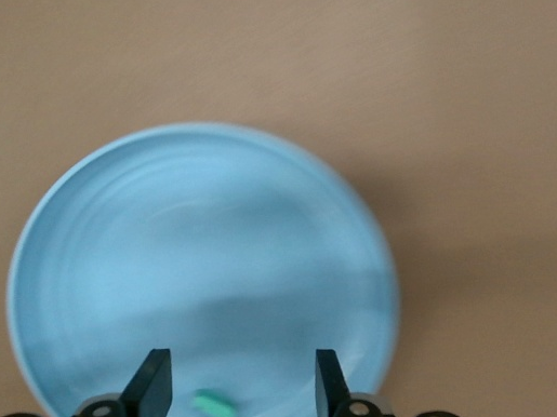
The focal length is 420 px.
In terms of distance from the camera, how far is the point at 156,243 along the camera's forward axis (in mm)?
224

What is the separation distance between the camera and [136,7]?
0.21 m

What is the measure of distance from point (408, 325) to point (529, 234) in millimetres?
85

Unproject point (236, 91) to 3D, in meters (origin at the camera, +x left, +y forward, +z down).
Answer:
(0.022, 0.220, -0.061)

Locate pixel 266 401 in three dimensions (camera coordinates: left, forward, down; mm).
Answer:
(7, 240, 112)

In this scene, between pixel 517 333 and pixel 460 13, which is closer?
pixel 460 13

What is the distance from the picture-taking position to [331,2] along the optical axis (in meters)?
0.21

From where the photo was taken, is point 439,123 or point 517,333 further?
point 517,333

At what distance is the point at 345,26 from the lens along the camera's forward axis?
0.22 metres

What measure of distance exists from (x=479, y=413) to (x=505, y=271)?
0.09 metres

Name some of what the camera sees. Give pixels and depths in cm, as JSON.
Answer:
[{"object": "small teal letter", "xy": [213, 407], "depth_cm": 23.9}]

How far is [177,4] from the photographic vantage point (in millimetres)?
211

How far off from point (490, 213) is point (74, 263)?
22.9 centimetres

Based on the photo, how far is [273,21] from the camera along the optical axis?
21.4 cm

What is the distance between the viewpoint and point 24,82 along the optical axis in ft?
0.71

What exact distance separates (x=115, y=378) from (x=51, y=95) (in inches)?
6.30

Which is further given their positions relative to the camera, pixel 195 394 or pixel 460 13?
pixel 195 394

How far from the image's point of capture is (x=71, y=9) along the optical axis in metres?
0.21
